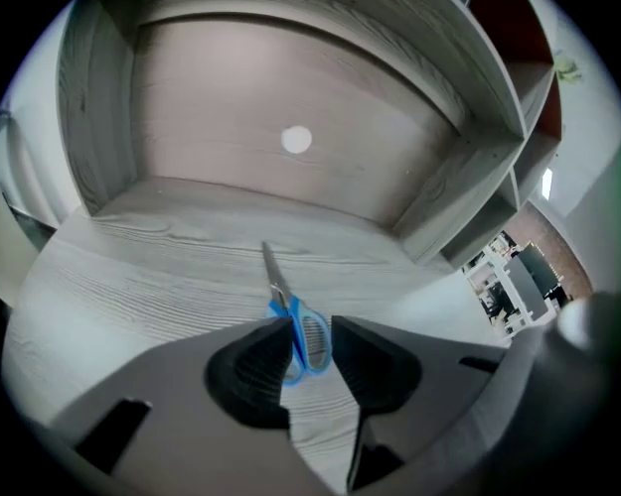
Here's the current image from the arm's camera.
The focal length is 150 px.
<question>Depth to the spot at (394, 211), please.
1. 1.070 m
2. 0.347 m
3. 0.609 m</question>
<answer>2. 0.347 m</answer>
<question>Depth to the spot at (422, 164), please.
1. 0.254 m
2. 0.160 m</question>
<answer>1. 0.254 m</answer>
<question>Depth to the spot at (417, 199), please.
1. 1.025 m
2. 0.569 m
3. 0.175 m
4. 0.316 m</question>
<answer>4. 0.316 m</answer>
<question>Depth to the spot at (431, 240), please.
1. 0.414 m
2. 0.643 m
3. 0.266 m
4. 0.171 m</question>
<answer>3. 0.266 m</answer>
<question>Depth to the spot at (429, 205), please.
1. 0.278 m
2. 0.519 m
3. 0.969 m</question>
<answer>1. 0.278 m</answer>
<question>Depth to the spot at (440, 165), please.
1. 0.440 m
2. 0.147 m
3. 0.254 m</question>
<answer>3. 0.254 m</answer>
